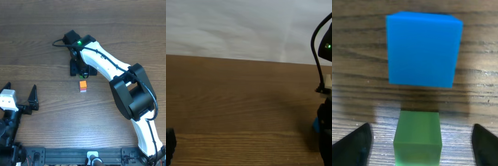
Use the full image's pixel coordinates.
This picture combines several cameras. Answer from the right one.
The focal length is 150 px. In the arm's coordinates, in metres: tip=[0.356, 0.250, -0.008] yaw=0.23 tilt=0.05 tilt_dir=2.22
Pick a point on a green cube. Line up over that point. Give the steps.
Green cube: at (418, 138)
Where the gripper would land: (422, 130)
Error right in the image ≈ -0.001 m
Error up in the image ≈ 0.008 m (measured in the arm's xy plane; from this camera angle, the point appears below the landing spot)
Image right, in the arm's axes = (cos(yaw), sin(yaw)) = (cos(0.23), sin(0.23)) = (0.974, 0.228)
Image up, in the arm's axes = (-sin(yaw), cos(yaw)) = (-0.228, 0.974)
Move = error right × image right + error up × image up = -0.001 × (0.974, 0.228) + 0.008 × (-0.228, 0.974) = (-0.003, 0.008) m
Goal = tip + move = (0.356, 0.250) + (-0.003, 0.008) = (0.353, 0.258) m
Length of the move = √((-0.003)² + 0.008²) = 0.009 m
Lined up before moving (within 0.02 m)? 0.009 < 0.02, so yes
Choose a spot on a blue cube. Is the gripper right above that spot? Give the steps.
Blue cube: at (424, 48)
Where the gripper would land: (422, 130)
Error right in the image ≈ 0.000 m
Error up in the image ≈ 0.058 m
Image right, in the arm's axes = (cos(yaw), sin(yaw)) = (cos(0.23), sin(0.23)) = (0.974, 0.228)
Image up, in the arm's axes = (-sin(yaw), cos(yaw)) = (-0.228, 0.974)
Move = error right × image right + error up × image up = 0.000 × (0.974, 0.228) + 0.058 × (-0.228, 0.974) = (-0.013, 0.056) m
Goal = tip + move = (0.356, 0.250) + (-0.013, 0.056) = (0.343, 0.306) m
Length of the move = √((-0.013)² + 0.056²) = 0.057 m
Lined up (within 0.02 m)? 0.057 ≥ 0.02, so no
